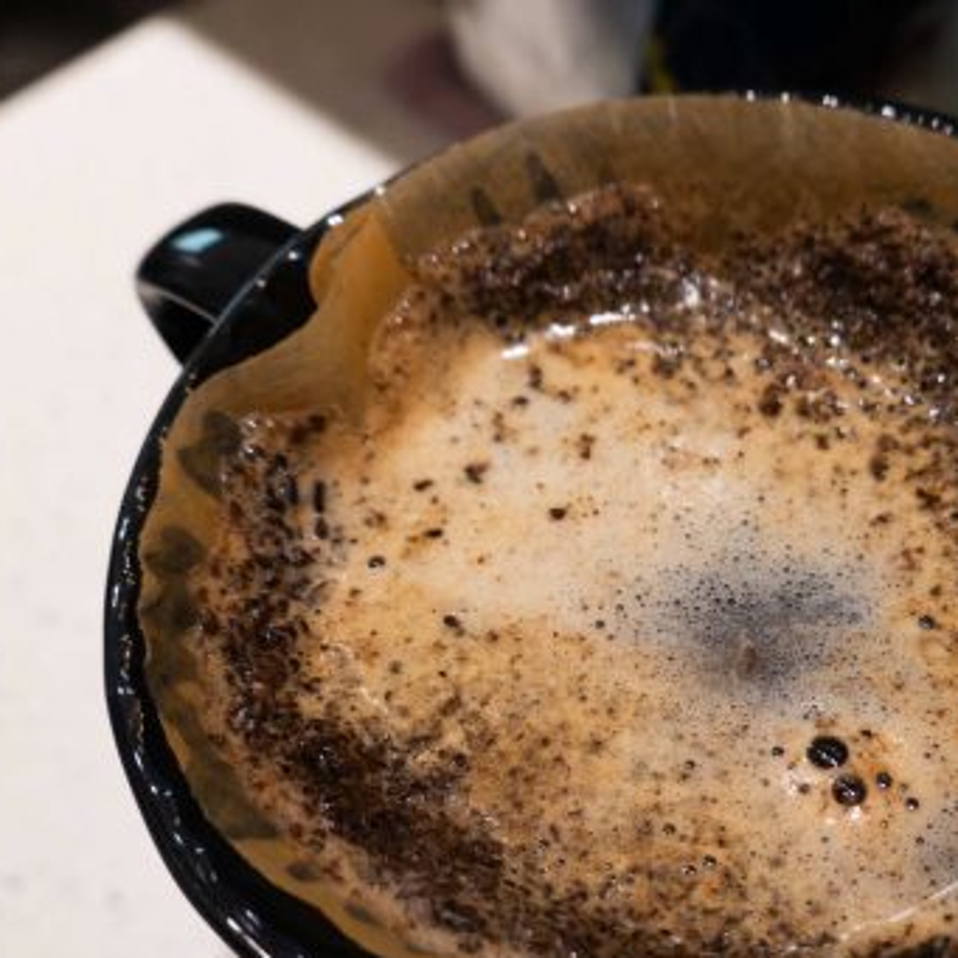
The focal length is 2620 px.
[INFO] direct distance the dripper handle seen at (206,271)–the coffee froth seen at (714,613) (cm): 6
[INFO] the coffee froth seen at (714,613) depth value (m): 0.25
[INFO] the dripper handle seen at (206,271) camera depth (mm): 254
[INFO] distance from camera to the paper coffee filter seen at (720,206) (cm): 27
